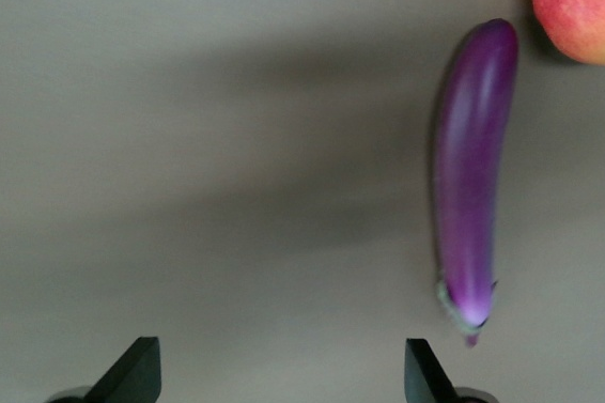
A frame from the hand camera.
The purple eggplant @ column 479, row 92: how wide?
about 1.5 inches
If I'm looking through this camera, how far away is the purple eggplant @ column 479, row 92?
about 9.0 inches
